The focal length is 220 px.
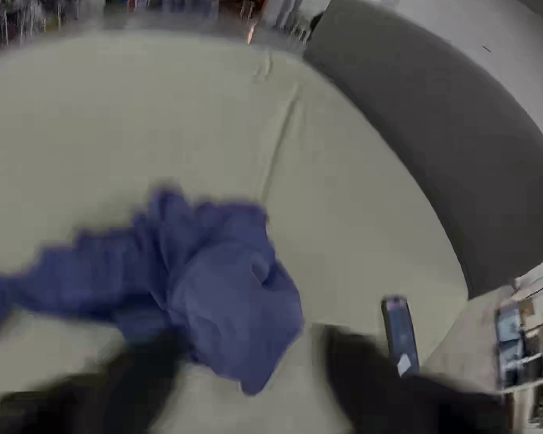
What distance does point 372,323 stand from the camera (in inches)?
12.41

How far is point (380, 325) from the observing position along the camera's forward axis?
1.045 feet

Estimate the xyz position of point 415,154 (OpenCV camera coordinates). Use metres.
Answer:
(0.539, -0.233, 0.714)

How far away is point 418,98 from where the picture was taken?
65.8 centimetres

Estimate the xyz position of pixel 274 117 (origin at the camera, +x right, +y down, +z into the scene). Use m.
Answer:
(0.010, -0.225, 0.478)

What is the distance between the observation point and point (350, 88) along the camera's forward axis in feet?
2.987

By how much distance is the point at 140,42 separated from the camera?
468 mm

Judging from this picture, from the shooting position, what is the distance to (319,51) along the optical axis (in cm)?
101.6

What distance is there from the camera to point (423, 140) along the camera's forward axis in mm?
676

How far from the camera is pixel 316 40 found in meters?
1.010

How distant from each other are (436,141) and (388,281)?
1.935 feet

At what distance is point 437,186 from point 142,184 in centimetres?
85.2

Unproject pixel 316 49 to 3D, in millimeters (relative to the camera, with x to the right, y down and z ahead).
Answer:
(274, -939, 1032)

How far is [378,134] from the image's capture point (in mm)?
740
